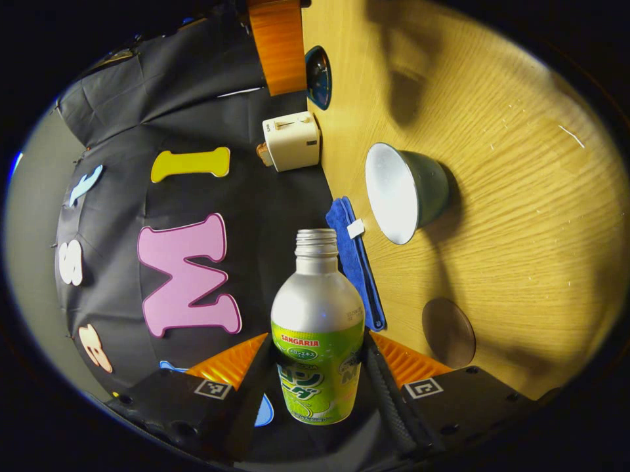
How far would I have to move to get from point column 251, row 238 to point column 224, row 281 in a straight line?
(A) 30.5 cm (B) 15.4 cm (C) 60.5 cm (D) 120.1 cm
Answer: B
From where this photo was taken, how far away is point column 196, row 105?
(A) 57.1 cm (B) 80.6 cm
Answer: A
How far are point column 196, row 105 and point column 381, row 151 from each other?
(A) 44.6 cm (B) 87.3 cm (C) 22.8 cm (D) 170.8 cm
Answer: B
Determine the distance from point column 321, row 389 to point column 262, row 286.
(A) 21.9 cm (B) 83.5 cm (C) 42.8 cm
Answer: C
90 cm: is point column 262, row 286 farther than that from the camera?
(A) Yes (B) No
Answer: B
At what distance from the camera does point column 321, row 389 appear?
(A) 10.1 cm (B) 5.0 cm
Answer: A
